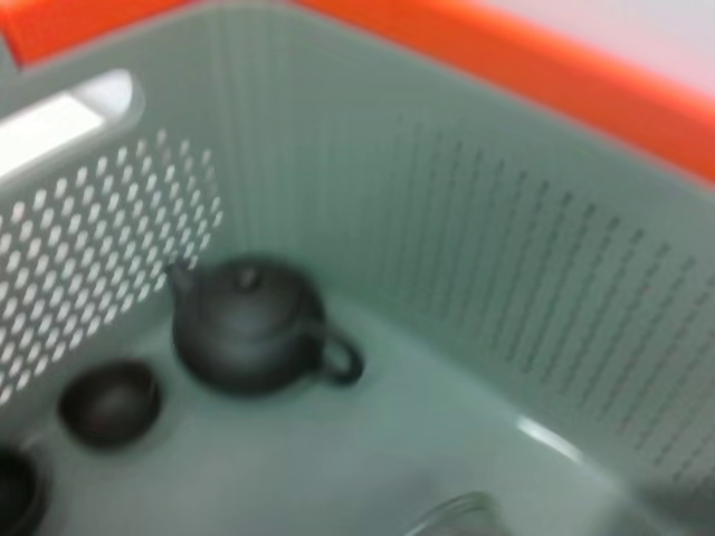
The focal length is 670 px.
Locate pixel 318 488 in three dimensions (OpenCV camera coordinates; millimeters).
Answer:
(-22, 108, 336)

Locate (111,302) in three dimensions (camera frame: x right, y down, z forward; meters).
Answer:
(-0.132, 0.016, 0.354)

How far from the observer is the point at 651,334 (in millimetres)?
281

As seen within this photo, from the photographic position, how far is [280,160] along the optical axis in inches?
13.98

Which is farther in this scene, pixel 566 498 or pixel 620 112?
pixel 566 498

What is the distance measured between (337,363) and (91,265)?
0.451 ft

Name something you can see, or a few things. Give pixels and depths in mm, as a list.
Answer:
- small dark cup (108, 402): 350 mm
- dark teapot (251, 324): 338 mm

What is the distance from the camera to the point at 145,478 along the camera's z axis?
1.102ft

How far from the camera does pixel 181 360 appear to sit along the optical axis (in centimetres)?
35.6

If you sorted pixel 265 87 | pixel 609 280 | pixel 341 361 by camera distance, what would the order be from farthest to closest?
pixel 341 361
pixel 265 87
pixel 609 280

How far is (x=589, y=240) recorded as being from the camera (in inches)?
10.79

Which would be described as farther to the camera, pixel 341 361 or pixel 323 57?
pixel 341 361

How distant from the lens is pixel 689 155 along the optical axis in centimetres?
23.1

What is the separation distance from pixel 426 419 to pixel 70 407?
0.594ft

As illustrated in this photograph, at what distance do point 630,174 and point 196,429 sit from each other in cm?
24.3

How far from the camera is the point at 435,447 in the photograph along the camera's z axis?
0.353 metres

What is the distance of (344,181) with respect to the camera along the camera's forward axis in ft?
1.133

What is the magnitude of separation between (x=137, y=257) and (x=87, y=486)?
0.378 ft
